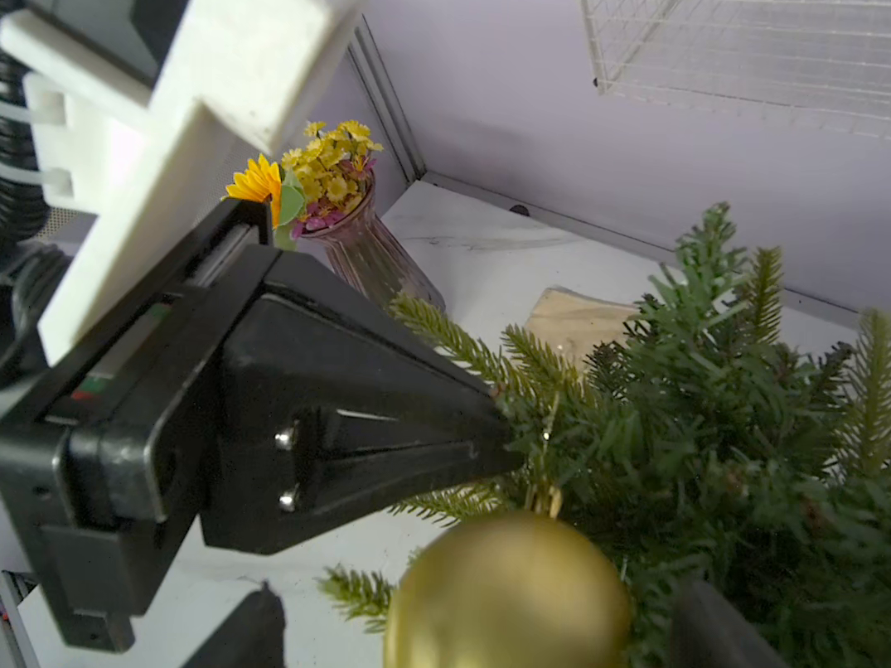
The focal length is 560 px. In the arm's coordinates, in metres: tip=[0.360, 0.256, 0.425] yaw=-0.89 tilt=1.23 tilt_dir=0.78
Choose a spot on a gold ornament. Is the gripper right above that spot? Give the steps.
Gold ornament: pixel (504, 664)
Spot straight below the gripper: (492, 639)
Error right in the image ≈ 0.002 m
Error up in the image ≈ -0.003 m
Image right, in the arm's axes = (cos(yaw), sin(yaw)) = (cos(-0.89), sin(-0.89)) = (0.629, -0.777)
Image up, in the arm's axes = (-sin(yaw), cos(yaw)) = (0.777, 0.629)
Move = error right × image right + error up × image up = 0.002 × (0.629, -0.777) + (-0.003) × (0.777, 0.629) = (-0.001, -0.003) m
New position = tip + move = (0.360, 0.256) + (-0.001, -0.003) = (0.359, 0.253) m
Distance to move = √((-0.001)² + (-0.003)²) = 0.003 m
Lined up (within 0.02 m)? 0.003 < 0.02, so yes
